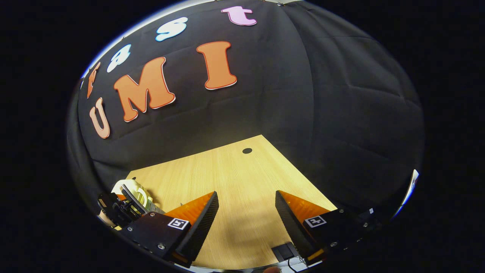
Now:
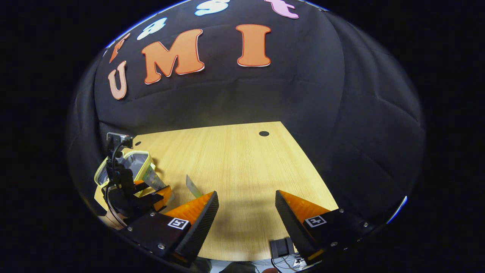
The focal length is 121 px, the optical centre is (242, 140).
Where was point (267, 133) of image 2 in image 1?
[250, 150]
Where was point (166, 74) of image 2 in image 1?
[141, 110]
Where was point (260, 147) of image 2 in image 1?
[245, 165]
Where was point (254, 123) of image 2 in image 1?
[236, 142]
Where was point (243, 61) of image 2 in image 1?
[210, 84]
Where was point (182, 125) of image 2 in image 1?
[169, 156]
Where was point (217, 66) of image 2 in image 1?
[187, 94]
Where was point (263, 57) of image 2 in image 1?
[228, 76]
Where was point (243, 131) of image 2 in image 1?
[226, 151]
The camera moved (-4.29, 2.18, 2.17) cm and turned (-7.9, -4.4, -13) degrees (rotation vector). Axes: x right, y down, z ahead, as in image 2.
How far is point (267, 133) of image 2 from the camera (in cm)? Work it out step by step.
Match in image 1: (250, 150)
Lens distortion: small
With the camera's turn undone = (250, 150) rotated by (7.9, 4.4, 13) degrees = (259, 136)
Parallax in x = 259 - 267 = -8 px, too small to triangulate
Estimated depth ~ 62.6 cm
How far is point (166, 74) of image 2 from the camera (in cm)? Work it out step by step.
Match in image 1: (141, 110)
Lens distortion: too large to triangulate
Estimated depth ~ 44.7 cm
